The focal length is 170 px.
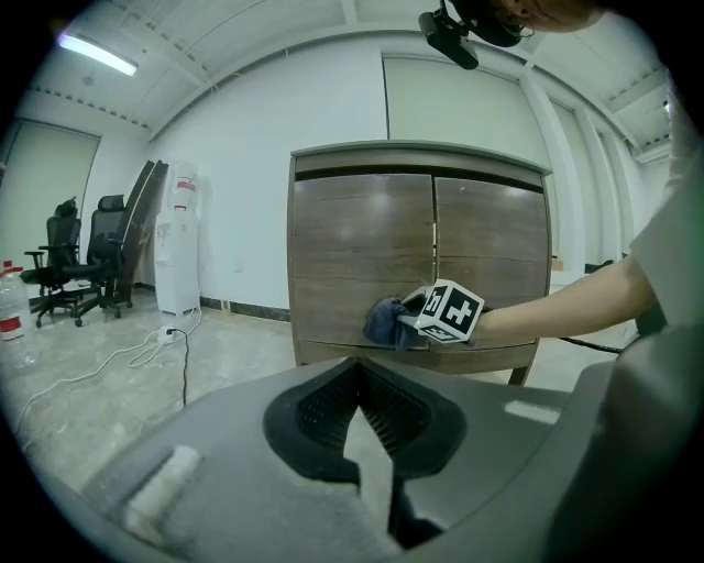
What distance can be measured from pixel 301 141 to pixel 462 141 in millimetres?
1138

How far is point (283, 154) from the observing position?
92.8 centimetres

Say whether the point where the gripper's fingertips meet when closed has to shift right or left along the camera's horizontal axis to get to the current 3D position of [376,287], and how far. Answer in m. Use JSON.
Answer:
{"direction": "right", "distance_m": 0.052}

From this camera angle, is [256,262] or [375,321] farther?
[256,262]

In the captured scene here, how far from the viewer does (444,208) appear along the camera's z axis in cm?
35.1

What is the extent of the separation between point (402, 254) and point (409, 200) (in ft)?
0.435

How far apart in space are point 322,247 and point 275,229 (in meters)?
0.759

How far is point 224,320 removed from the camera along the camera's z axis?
98.9 centimetres

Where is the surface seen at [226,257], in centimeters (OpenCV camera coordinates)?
(-96.5, -15.5, 108.9)

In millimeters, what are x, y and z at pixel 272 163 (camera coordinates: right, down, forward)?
(-551, -796, 948)

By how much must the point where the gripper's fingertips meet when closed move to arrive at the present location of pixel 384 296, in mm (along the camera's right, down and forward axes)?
(72, -8, 291)

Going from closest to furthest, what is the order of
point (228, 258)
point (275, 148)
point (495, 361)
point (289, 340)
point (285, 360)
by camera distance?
point (495, 361) < point (285, 360) < point (289, 340) < point (275, 148) < point (228, 258)

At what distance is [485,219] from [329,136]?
3.426ft

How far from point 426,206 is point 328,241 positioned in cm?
25.4

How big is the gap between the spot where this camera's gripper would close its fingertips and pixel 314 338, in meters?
0.373

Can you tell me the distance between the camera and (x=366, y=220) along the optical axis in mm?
387

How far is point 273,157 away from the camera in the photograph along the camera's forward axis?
942mm

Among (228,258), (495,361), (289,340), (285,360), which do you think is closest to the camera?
(495,361)

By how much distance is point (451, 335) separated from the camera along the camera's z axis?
21.5 cm

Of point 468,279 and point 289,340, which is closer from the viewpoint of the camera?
point 468,279

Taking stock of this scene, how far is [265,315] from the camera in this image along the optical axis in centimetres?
107.7

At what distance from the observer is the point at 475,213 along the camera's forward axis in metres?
0.338

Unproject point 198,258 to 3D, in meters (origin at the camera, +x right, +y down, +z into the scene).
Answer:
(-1.337, -0.167, 1.136)

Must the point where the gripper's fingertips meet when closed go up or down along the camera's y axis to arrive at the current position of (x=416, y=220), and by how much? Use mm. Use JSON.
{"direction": "up", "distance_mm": 191}

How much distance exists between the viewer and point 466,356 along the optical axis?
0.373 metres

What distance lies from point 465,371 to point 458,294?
1.098ft

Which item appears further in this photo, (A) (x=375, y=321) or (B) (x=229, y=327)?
(B) (x=229, y=327)
